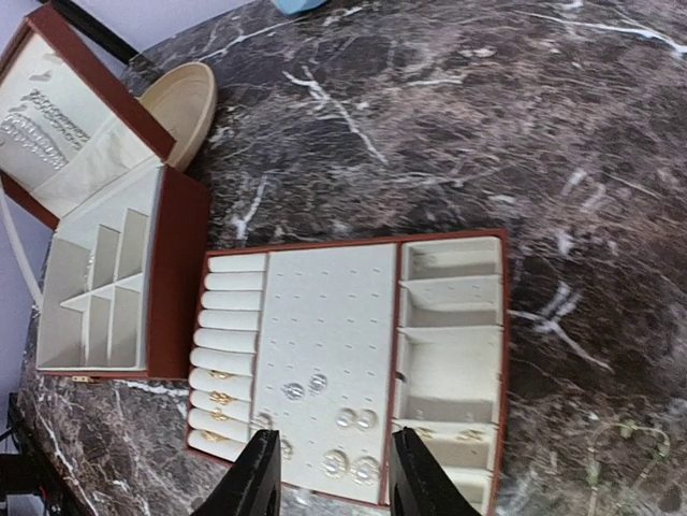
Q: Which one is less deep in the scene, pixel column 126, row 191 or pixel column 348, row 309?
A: pixel column 348, row 309
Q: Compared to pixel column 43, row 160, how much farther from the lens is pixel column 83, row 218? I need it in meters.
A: 0.051 metres
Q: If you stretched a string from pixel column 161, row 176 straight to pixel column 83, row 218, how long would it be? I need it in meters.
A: 0.150 metres
